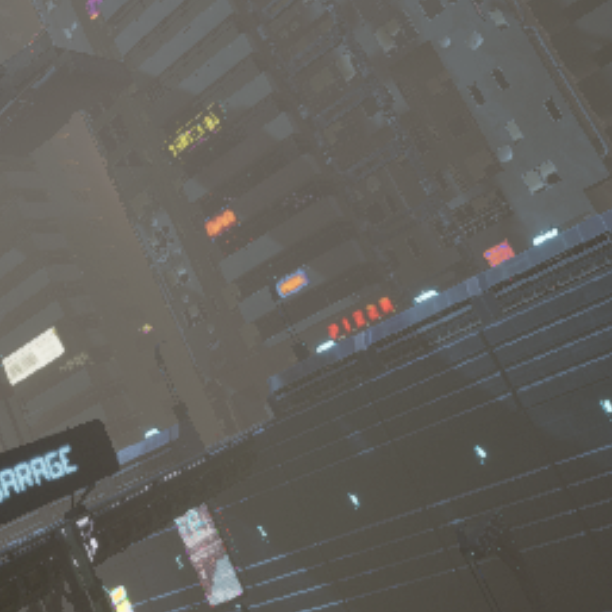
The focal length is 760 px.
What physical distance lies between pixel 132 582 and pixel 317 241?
75.0 feet

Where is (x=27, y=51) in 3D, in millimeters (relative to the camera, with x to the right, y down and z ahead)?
(-17785, -16202, 45526)

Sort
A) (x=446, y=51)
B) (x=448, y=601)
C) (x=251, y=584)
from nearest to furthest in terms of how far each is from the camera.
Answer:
(x=448, y=601), (x=251, y=584), (x=446, y=51)

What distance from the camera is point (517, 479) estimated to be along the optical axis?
33.6m

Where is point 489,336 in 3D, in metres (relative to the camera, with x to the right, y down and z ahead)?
(7.43, 1.18, 33.34)

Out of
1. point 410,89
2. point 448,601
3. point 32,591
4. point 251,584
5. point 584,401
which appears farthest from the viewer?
point 410,89

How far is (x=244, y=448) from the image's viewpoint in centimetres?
3815

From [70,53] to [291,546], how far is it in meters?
33.2

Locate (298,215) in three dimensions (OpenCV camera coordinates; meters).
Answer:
(-0.70, -5.72, 47.22)

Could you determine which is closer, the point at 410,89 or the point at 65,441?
the point at 65,441

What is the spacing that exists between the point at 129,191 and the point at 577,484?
36018mm

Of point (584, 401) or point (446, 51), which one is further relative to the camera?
point (446, 51)

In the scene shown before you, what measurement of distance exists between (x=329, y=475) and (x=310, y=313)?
1310cm

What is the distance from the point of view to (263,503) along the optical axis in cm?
3935

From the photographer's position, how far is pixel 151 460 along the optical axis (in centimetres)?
4329

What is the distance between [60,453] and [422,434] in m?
16.4

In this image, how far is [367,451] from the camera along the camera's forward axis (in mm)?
36471

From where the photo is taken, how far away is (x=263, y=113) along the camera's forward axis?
157 ft

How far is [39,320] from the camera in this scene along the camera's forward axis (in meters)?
61.1

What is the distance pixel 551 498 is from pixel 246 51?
102ft

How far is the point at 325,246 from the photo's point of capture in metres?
47.1

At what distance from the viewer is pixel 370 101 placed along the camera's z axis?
4760 cm

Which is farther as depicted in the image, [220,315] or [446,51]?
[220,315]
